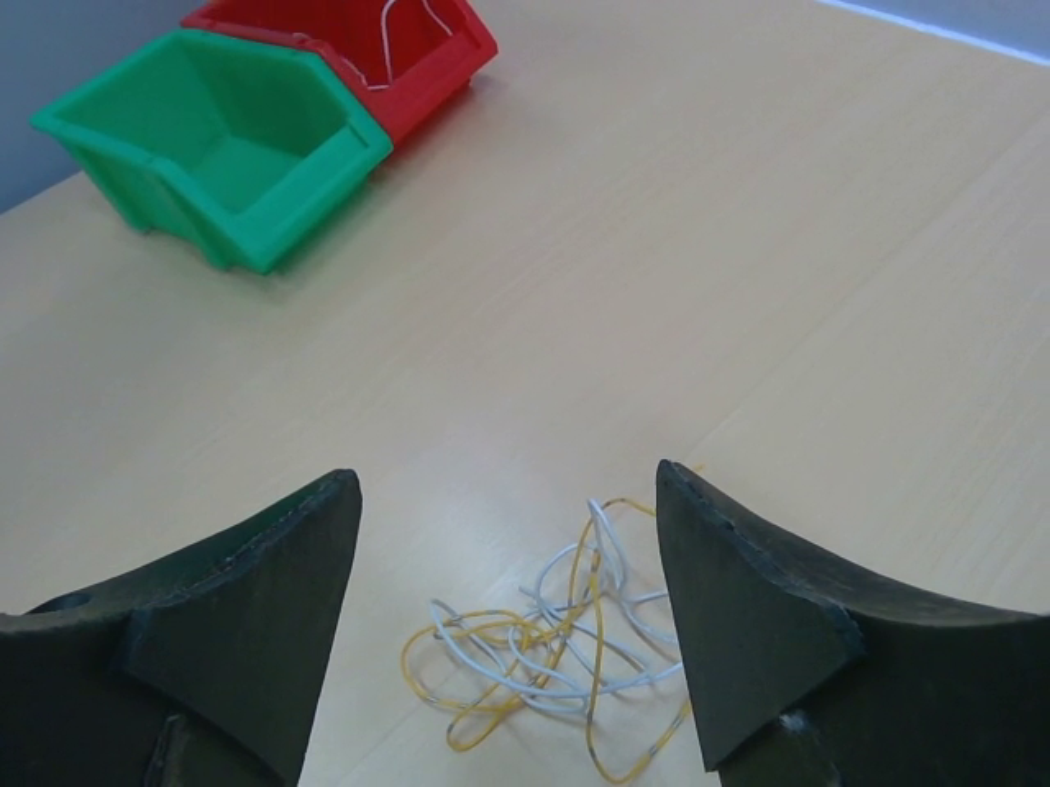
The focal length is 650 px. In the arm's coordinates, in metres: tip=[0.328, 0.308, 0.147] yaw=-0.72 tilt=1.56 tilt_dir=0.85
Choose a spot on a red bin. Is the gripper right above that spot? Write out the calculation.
Red bin: at (447, 45)
Spot straight below the gripper: (562, 648)
Gap right in the picture ≈ -0.056 m
Gap up in the picture ≈ 0.387 m
Picture right, in the arm's axes = (cos(yaw), sin(yaw)) = (cos(-0.72), sin(-0.72)) = (0.752, -0.659)
Picture up, in the arm's axes = (-sin(yaw), cos(yaw)) = (0.659, 0.752)
Move = gap right × picture right + gap up × picture up = -0.056 × (0.752, -0.659) + 0.387 × (0.659, 0.752) = (0.213, 0.328) m
Goal = tip + move = (0.328, 0.308) + (0.213, 0.328) = (0.541, 0.636) m
Length of the move = √(0.213² + 0.328²) = 0.391 m
Lined up (within 0.02 m)? 0.391 ≥ 0.02, so no
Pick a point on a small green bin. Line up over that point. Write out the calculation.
Small green bin: at (223, 143)
Spot straight below the gripper: (562, 648)
Gap right in the picture ≈ -0.235 m
Gap up in the picture ≈ 0.374 m
Picture right, in the arm's axes = (cos(yaw), sin(yaw)) = (cos(-0.72), sin(-0.72)) = (0.752, -0.659)
Picture up, in the arm's axes = (-sin(yaw), cos(yaw)) = (0.659, 0.752)
Move = gap right × picture right + gap up × picture up = -0.235 × (0.752, -0.659) + 0.374 × (0.659, 0.752) = (0.070, 0.436) m
Goal = tip + move = (0.328, 0.308) + (0.070, 0.436) = (0.398, 0.744) m
Length of the move = √(0.070² + 0.436²) = 0.442 m
Already lined up (within 0.02 m)? 0.442 ≥ 0.02, so no
